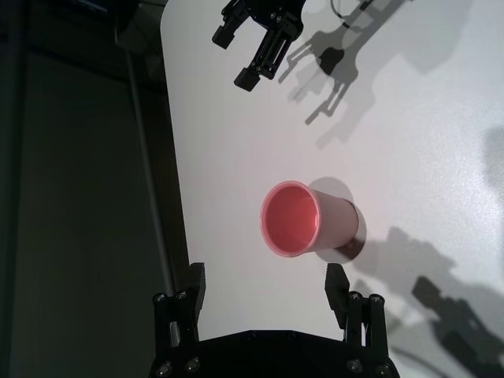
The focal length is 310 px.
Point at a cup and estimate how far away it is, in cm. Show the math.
Location: (305, 220)
Edges: (260, 225), (353, 205)
Size in the image = √((353 − 260)² + (225 − 205)²) = 95 px
True size ≈ 9.9 cm
Distance from the camera = focal length × true size / size in the image = 310 × 9.9 / 95 = 32.3 cm
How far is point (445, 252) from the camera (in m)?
0.26
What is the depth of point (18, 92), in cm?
77.3
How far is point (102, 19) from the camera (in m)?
1.22
